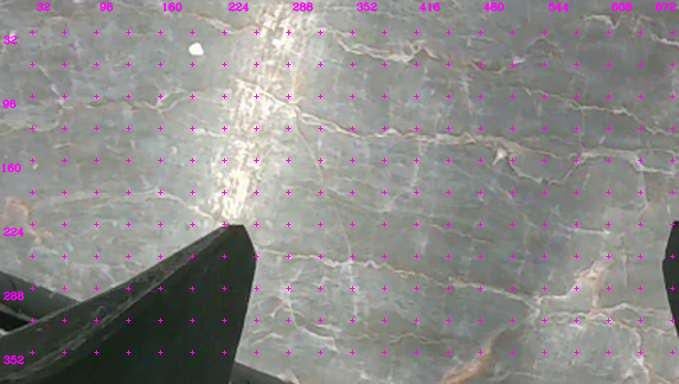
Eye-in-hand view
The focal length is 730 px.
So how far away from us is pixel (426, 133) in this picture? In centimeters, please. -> Around 35.0 cm.
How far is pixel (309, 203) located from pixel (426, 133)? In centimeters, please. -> Around 7.0 cm.
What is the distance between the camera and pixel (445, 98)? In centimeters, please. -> Around 34.3 cm.
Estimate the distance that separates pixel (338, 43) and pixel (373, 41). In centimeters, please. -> Around 1.7 cm.
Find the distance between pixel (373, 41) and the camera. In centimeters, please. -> Around 34.7 cm.
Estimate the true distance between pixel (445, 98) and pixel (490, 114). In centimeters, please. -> Around 2.2 cm.
